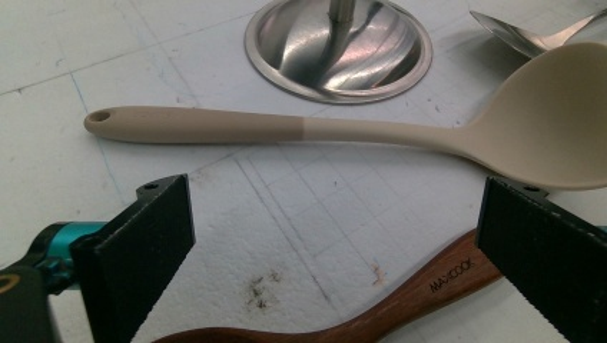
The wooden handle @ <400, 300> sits 5 inches from the camera.
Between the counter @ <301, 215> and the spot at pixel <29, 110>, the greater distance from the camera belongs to the spot at pixel <29, 110>.
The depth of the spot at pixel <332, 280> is 6 inches.
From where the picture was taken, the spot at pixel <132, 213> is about 3 inches away.
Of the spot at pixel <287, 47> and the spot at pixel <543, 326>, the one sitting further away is the spot at pixel <287, 47>.
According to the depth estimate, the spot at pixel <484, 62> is 9 inches from the camera.
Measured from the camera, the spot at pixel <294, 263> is 6 inches away.
